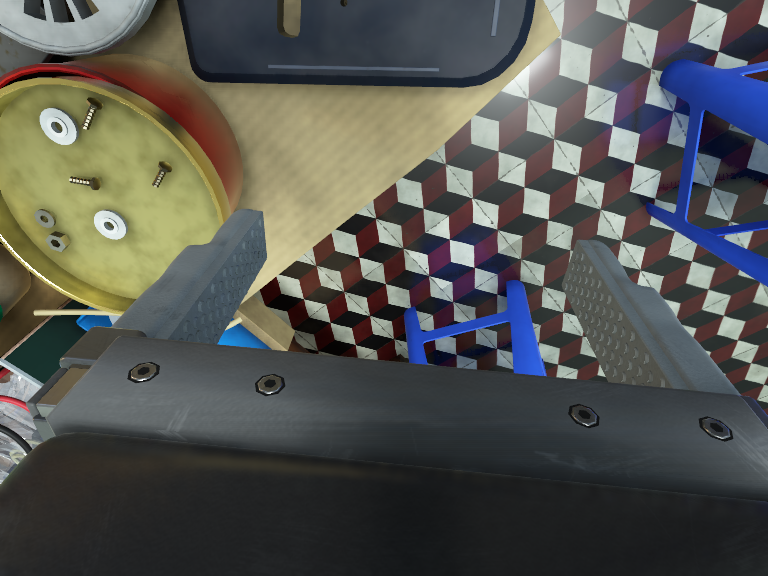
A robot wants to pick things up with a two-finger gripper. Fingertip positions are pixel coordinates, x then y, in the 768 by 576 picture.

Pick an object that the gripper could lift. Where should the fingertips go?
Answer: [[139, 152], [185, 190]]

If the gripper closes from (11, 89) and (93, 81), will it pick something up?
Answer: No

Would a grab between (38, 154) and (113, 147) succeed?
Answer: No

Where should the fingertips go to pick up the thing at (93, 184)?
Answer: [[80, 155], [97, 204]]

